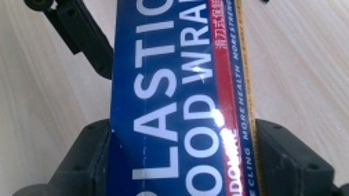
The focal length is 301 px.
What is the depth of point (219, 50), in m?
0.085
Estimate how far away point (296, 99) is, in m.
0.234
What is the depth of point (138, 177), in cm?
7.6
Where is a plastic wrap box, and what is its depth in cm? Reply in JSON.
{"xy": [182, 130], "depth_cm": 7.8}
